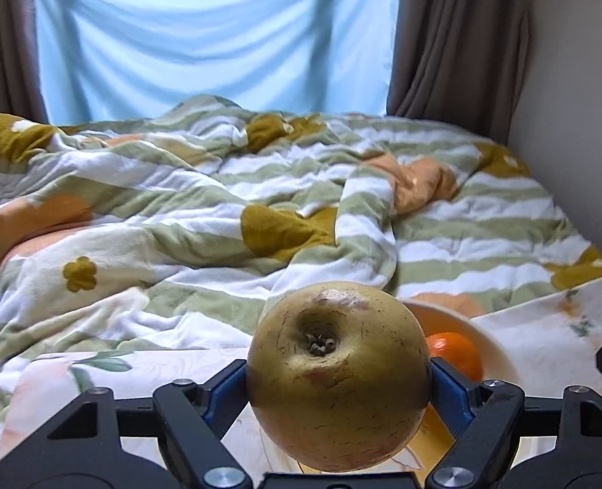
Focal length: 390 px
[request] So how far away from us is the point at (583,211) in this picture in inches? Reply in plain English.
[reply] The depth is 34.5 in.
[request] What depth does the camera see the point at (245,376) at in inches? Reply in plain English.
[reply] Close to 4.8 in.
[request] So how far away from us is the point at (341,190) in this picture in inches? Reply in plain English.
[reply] About 31.2 in.
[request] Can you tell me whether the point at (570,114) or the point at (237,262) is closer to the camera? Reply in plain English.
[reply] The point at (237,262) sits closer.
